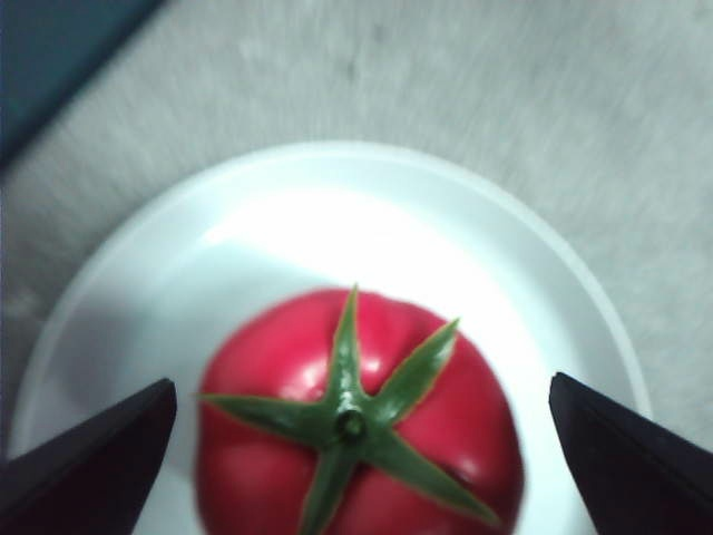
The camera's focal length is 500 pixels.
fingertip distance (the plate near x=134, y=290) ... 0.088 meters
fingertip distance (the tomato near x=357, y=435) ... 0.025 meters
